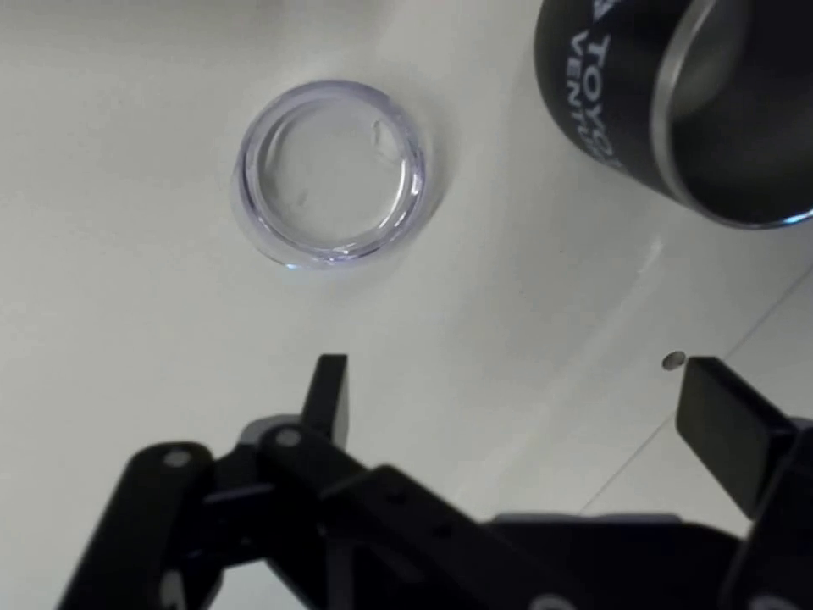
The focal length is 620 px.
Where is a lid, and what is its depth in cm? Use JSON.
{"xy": [328, 179], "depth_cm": 26.2}
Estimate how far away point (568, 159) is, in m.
0.276
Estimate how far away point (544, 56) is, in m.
0.216
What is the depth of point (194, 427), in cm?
32.0
